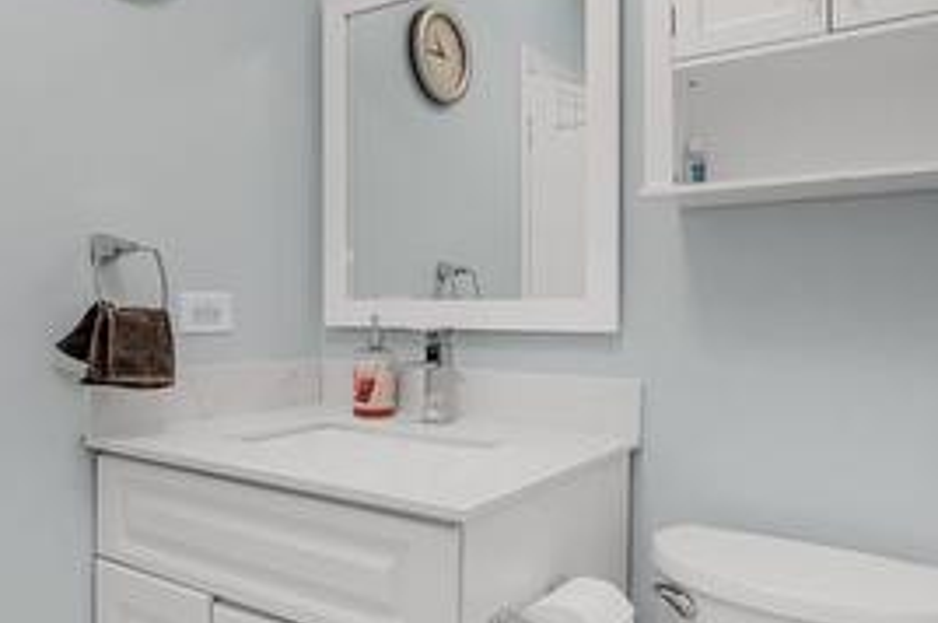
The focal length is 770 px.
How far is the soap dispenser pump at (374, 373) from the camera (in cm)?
163.8
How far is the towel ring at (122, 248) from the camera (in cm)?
140.9
